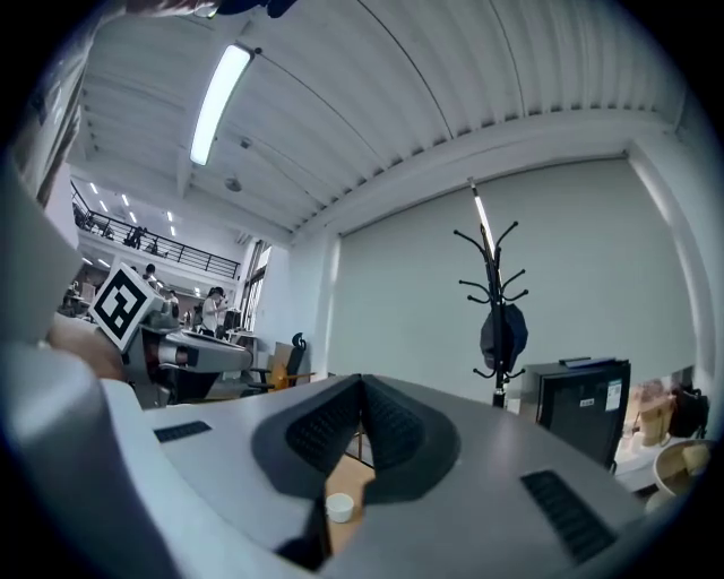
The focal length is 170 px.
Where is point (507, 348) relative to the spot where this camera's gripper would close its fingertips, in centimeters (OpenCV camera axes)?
(57.6, 18.1, 44.0)

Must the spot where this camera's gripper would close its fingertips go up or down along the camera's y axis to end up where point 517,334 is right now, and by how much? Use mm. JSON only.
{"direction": "down", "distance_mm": 117}

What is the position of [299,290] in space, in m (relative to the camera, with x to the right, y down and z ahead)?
(-0.958, -0.007, 2.384)

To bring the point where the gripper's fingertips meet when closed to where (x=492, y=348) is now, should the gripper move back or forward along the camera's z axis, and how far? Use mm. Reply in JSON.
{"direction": "forward", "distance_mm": 520}

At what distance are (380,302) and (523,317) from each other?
1.244m

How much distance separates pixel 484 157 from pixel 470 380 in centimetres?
187.0

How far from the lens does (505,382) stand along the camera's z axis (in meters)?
0.531

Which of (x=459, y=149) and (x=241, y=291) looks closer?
(x=459, y=149)

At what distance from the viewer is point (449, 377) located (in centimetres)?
111.2

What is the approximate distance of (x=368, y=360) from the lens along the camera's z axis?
5.258 feet

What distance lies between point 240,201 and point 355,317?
246.8 cm

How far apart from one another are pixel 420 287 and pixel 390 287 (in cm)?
30.7

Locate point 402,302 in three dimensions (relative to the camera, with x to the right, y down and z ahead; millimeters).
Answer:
(340, 110, 1539)

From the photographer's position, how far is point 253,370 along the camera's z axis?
1.722m

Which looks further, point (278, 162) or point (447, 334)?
point (278, 162)

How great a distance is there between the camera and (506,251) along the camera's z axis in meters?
1.048

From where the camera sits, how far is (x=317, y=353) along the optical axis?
6.171 feet

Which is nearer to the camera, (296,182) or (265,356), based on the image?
(296,182)

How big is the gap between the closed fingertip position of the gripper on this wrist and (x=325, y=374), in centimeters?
207.7

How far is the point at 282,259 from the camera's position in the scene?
3.140 metres

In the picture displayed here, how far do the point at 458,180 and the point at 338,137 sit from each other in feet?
4.054

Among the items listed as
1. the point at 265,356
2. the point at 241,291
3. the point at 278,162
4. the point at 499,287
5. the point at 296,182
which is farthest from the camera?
the point at 241,291

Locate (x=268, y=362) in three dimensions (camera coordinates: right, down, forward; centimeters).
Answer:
(-158.1, 118.0, 246.0)

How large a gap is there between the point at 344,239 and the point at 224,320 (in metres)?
5.605

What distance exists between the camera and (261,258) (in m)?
5.291

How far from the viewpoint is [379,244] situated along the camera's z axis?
1896 mm

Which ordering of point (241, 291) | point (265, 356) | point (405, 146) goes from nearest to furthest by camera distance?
1. point (405, 146)
2. point (265, 356)
3. point (241, 291)
